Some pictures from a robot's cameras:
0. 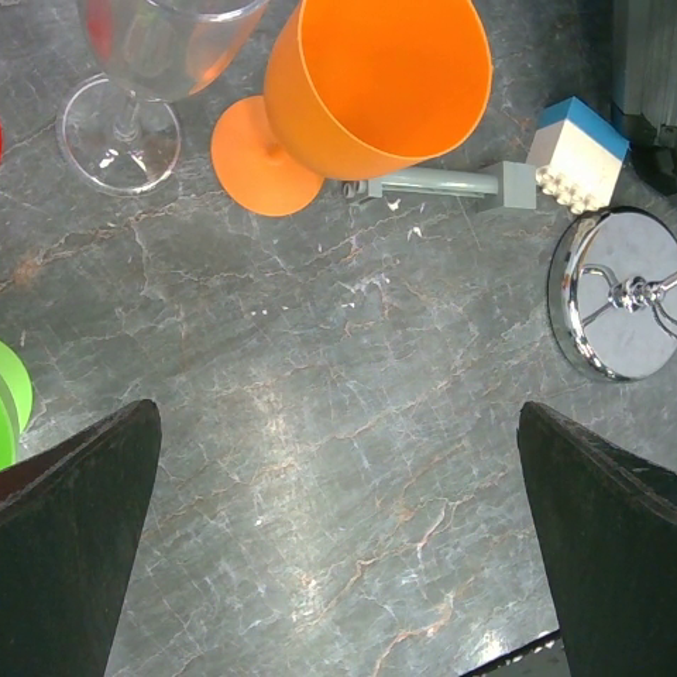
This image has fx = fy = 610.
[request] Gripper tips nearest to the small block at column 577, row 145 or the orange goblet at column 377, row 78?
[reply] orange goblet
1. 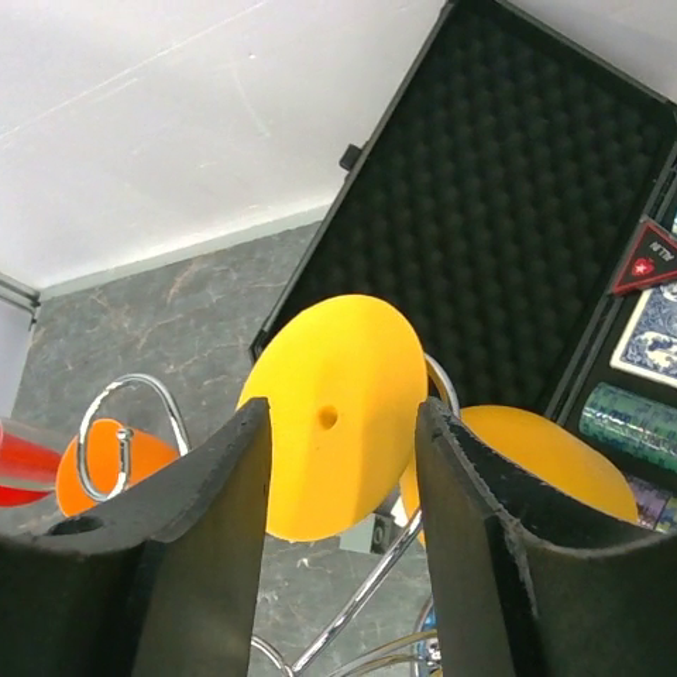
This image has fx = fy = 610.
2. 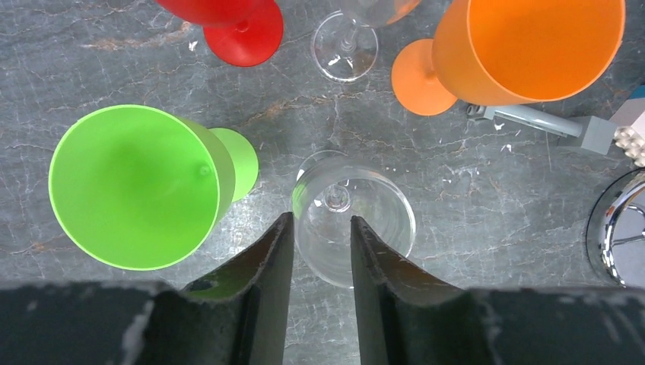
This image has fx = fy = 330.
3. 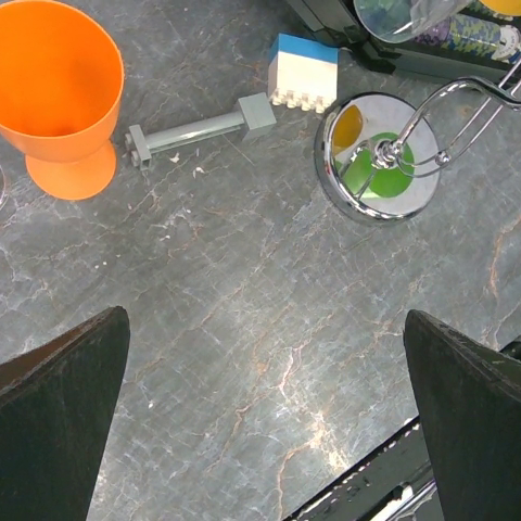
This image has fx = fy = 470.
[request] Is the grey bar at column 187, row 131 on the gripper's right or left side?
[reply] left
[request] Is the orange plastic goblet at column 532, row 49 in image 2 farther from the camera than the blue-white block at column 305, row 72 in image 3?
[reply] No
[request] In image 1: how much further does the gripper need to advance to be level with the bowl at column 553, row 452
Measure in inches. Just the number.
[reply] 1.4
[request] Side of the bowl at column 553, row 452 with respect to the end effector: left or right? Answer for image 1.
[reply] right
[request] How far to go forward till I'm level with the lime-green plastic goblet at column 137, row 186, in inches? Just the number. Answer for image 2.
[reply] 2.2
